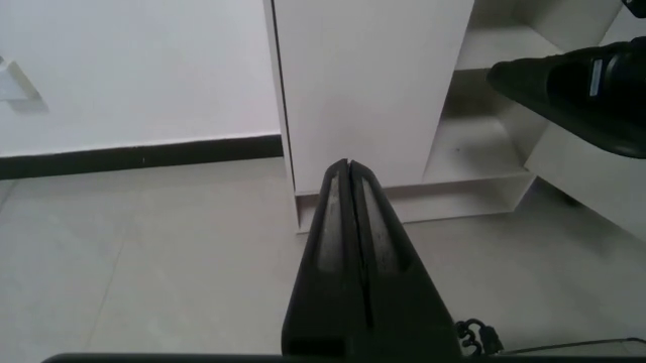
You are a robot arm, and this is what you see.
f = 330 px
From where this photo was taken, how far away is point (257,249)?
Approximately 22.9in.

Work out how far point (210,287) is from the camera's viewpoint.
Approximately 21.1in.

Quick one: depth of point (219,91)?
Approximately 24.1in.

